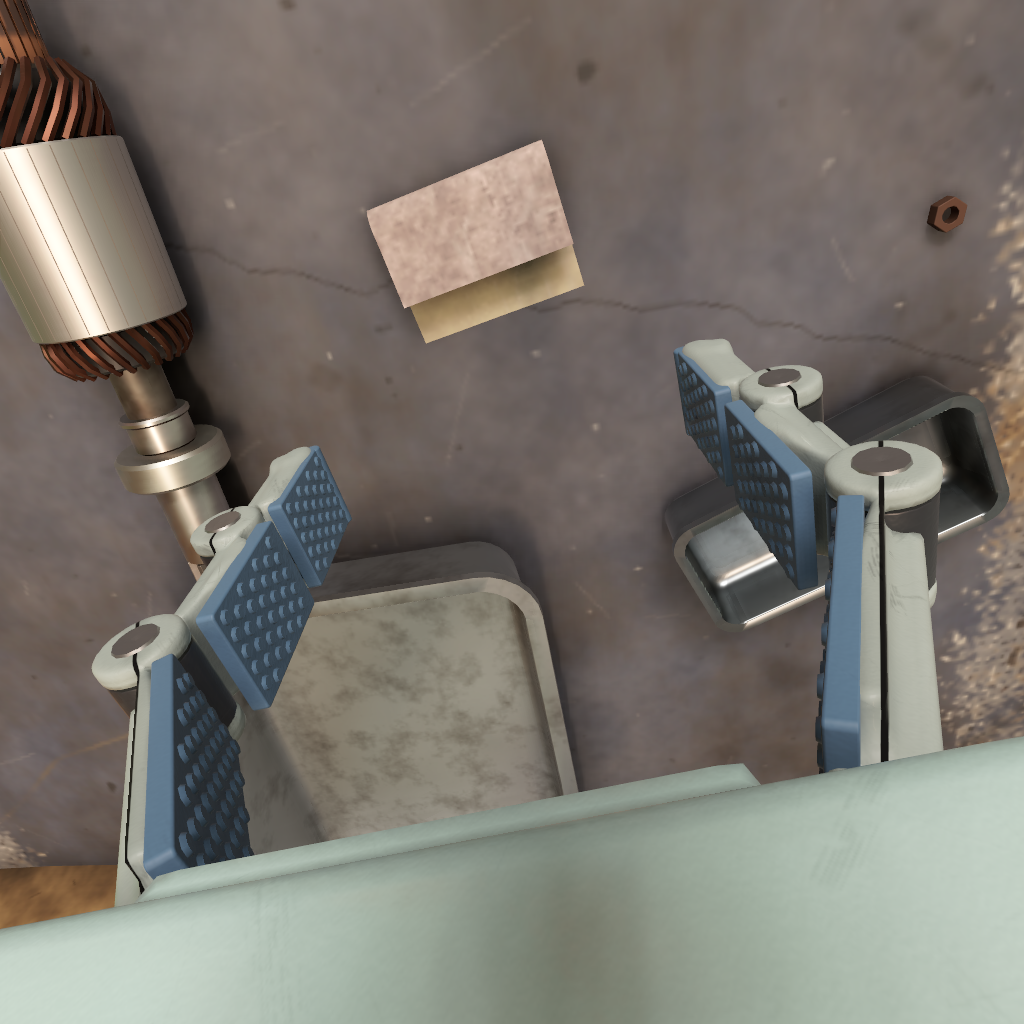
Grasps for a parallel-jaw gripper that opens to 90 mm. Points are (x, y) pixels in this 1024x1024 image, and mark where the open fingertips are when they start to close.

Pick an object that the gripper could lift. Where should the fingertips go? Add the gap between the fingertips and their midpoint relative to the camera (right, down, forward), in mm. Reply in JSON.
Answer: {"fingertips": [[441, 143], [497, 299]], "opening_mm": 59, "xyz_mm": [-16, -111, 259]}

